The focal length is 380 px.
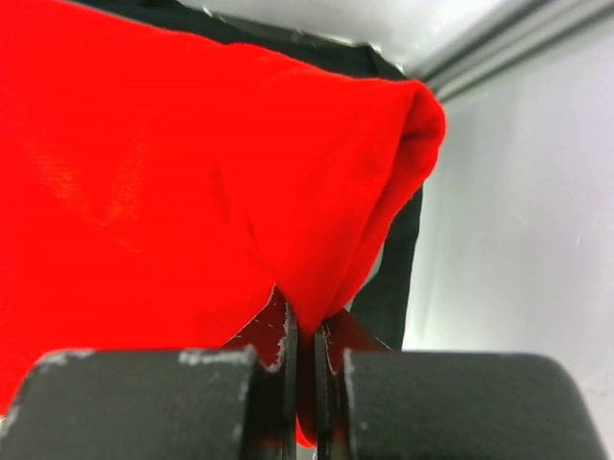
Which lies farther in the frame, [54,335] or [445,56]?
[445,56]

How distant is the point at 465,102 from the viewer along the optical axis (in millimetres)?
265

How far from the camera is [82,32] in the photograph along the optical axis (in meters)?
0.150

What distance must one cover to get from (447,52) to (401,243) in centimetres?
13.8

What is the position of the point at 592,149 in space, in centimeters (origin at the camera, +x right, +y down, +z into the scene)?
(12.8, -3.8, 16.9)

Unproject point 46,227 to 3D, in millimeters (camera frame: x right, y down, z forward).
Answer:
(-111, -3, 156)

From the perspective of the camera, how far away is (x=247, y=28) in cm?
25.2

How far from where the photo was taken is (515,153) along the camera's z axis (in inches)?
8.44

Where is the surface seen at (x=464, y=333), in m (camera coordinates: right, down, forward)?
(0.099, 0.064, 0.240)

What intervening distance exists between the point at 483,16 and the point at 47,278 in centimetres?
26.7

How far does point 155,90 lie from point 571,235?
0.193 meters

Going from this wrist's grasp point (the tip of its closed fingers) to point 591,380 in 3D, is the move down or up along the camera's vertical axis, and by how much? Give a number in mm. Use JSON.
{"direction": "down", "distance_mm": 43}

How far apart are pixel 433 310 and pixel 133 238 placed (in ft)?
0.689

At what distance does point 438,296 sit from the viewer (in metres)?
0.270

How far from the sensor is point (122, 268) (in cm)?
15.7

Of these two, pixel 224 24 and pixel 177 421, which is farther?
pixel 224 24

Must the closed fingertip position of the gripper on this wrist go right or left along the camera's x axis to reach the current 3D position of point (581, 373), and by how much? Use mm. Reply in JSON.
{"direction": "right", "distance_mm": 121}

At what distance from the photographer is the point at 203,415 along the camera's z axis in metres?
0.031

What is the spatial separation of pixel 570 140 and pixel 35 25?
24.3 centimetres

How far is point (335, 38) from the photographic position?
0.871 feet

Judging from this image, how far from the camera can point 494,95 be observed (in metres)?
0.237

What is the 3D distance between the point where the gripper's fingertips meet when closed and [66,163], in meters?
0.109

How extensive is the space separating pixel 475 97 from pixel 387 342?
6.98 inches

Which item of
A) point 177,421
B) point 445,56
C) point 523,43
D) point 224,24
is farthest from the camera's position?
point 445,56

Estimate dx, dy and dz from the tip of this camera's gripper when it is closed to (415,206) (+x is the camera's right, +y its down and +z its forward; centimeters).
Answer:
(7.3, -3.8, 10.4)

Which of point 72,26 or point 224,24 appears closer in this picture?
point 72,26

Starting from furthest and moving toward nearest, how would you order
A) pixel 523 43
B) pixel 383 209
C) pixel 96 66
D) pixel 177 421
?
pixel 523 43 > pixel 96 66 > pixel 383 209 > pixel 177 421
